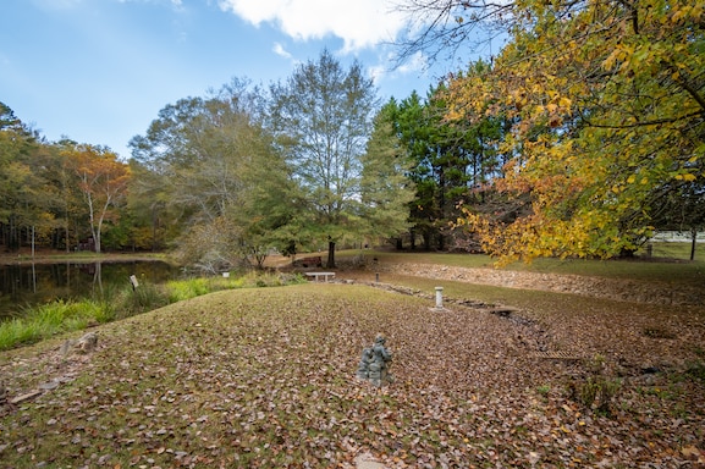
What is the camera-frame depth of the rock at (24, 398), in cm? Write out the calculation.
Edge pixels: (10, 402), (41, 391)
Physical size parallel to the image plane ≈ 39.0 cm
Size in pixels = √((41 − 10)² + (402 − 391)²) = 33 px
Focal length ≈ 320 px
Distance from the camera = focal length × physical size / size in pixels = 320 × 39.0 / 33 = 378.2 cm
